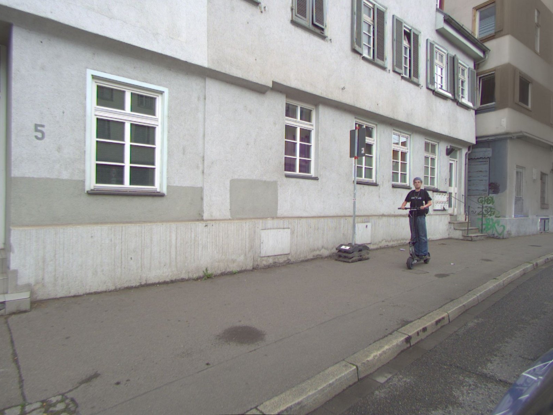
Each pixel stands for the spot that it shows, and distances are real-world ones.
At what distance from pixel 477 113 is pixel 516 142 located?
5.88ft

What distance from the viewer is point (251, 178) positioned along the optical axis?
666 cm

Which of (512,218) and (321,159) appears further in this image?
(512,218)

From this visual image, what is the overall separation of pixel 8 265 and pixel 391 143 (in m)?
9.44

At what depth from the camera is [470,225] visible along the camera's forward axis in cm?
1339

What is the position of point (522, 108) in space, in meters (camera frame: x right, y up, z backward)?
(9.73, 3.79, -14.15)

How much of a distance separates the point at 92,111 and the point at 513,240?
44.6 feet

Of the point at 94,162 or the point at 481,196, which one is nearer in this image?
the point at 94,162

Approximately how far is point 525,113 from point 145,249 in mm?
15627

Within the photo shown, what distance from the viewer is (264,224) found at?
680 cm

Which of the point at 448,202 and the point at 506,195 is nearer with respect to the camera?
the point at 448,202

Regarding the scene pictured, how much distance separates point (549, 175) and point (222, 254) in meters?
16.3

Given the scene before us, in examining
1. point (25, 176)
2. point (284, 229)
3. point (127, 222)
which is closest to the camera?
point (25, 176)

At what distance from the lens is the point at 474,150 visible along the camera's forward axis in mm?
14728

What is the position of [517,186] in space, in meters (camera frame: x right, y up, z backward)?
(9.60, 0.80, -14.30)

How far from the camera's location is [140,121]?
208 inches

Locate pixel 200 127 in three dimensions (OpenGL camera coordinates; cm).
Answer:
(-134, 136, -595)

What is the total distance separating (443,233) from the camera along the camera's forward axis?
41.4 feet

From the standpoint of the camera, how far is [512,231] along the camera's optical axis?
1376 cm

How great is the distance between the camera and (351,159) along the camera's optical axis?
29.2 feet

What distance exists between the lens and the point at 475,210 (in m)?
14.7

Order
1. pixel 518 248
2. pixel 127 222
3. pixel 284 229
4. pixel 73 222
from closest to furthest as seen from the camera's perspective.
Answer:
pixel 73 222 → pixel 127 222 → pixel 284 229 → pixel 518 248

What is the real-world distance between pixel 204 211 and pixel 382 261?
4161 mm
